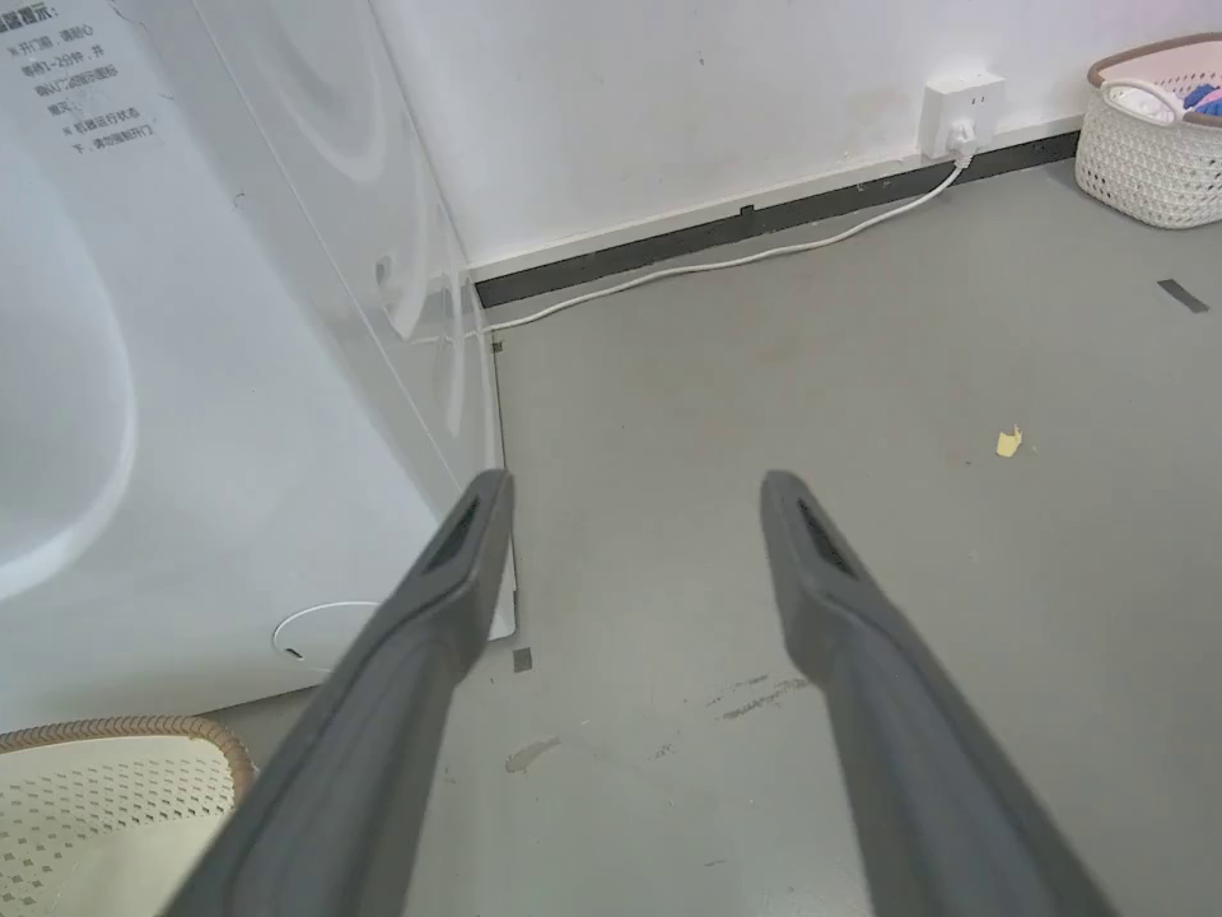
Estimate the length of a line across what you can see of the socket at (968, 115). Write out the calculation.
Actual size ≈ 10.5 cm
Opposite edges: (922, 115), (999, 115)
Apparent size = 999 − 922 = 77 px
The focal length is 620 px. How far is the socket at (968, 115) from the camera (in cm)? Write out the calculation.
Distance from the camera = focal length × actual size / apparent size = 620 × 10.5 / 77 = 84.5 cm
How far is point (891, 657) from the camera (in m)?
0.075
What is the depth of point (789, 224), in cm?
88.4
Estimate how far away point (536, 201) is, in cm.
81.0
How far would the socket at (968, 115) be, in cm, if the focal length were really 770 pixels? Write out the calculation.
Distance from the camera = focal length × actual size / apparent size = 770 × 10.5 / 77 = 105.0 cm
